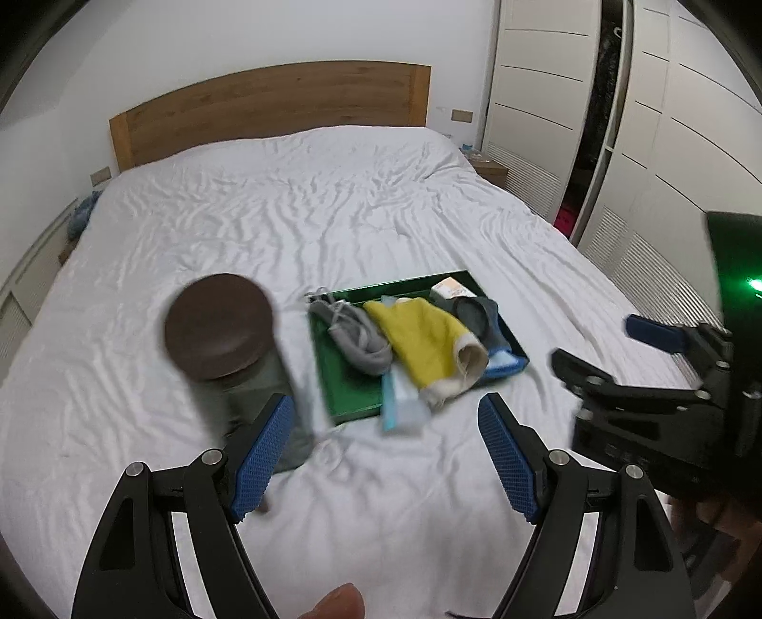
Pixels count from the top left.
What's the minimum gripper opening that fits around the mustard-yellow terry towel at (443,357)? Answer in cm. approx. 9 centimetres
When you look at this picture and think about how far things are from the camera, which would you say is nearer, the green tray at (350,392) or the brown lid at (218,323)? the brown lid
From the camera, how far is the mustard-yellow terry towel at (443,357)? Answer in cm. approx. 37 centimetres
